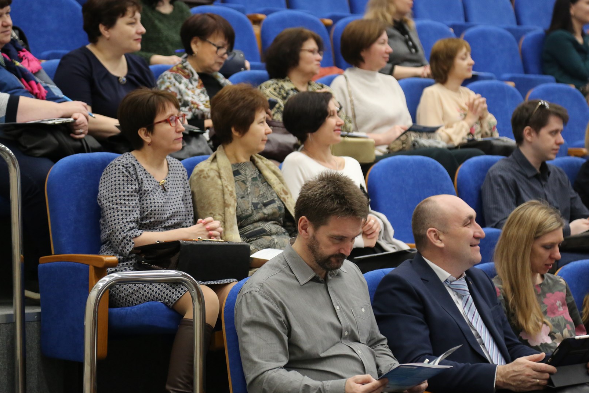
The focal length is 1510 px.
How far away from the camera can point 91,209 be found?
16.3 feet

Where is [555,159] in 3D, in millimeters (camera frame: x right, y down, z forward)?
(1350, -189, 7821)

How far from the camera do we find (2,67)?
18.5 ft

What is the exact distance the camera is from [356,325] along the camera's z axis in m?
4.00

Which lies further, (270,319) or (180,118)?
(180,118)

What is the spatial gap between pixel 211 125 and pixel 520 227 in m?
2.04

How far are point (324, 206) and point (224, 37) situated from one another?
325 centimetres

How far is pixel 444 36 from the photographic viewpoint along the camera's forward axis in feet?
35.3

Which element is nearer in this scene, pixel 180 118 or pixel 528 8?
pixel 180 118

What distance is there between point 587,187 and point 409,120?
3.72 feet

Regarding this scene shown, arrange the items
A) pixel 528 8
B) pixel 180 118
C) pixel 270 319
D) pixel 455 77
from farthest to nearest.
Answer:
pixel 528 8 > pixel 455 77 > pixel 180 118 > pixel 270 319

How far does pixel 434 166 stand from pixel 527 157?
1.90ft

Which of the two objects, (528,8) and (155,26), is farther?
(528,8)

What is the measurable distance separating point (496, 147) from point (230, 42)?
1623mm

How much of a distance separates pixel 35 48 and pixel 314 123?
2475 mm

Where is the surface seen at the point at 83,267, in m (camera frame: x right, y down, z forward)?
(-0.62, 0.21, 4.49)

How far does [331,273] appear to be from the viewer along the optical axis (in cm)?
406

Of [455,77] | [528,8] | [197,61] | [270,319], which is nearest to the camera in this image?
[270,319]

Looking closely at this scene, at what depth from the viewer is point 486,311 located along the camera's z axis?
14.9ft

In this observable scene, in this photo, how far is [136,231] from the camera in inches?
188

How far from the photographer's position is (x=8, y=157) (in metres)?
4.47

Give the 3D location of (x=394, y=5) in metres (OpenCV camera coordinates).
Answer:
(0.64, -1.21, 9.61)

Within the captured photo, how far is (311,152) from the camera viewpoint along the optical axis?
245 inches
